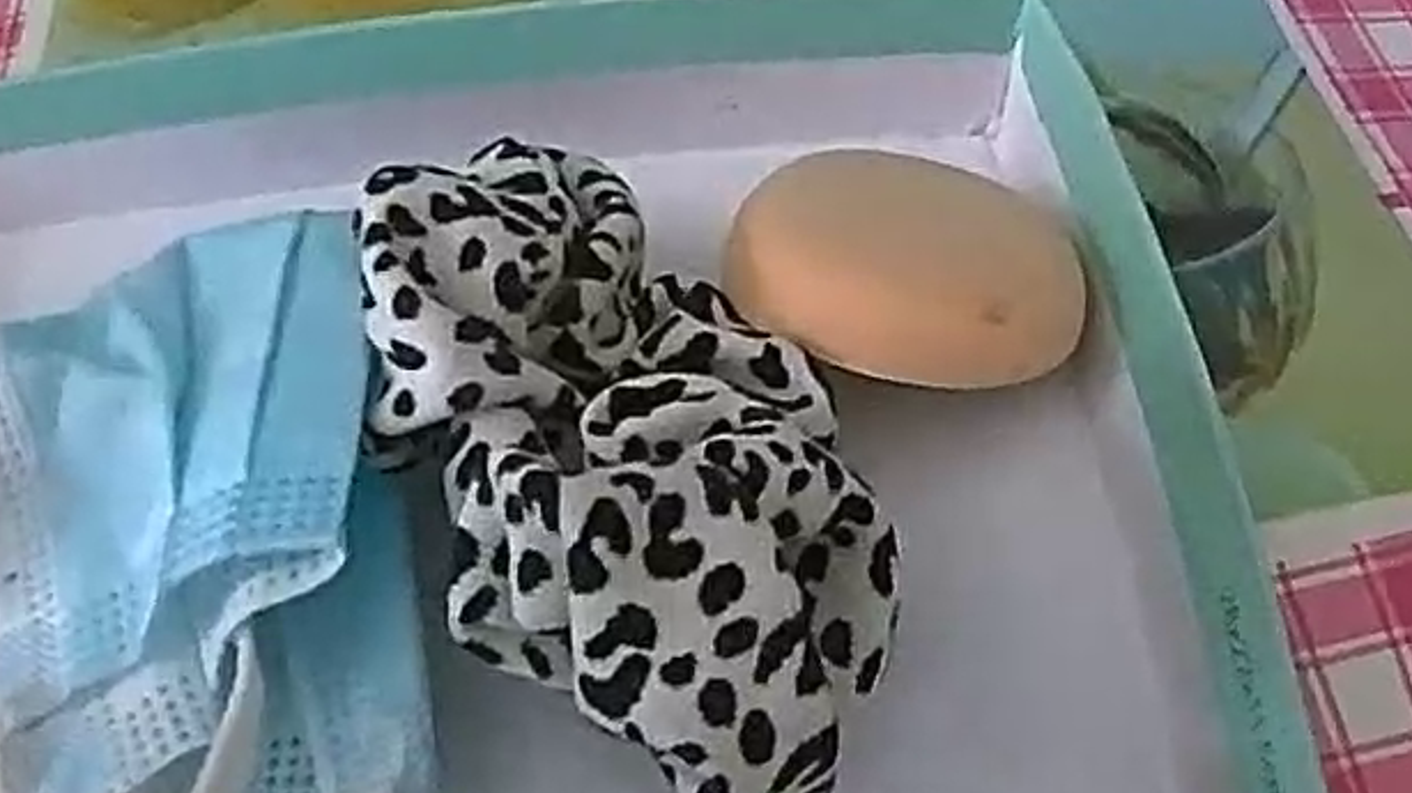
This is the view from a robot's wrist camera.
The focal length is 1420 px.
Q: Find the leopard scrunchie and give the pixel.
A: 635,476
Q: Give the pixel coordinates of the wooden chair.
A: No wooden chair in this image
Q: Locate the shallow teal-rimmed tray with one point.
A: 1210,522
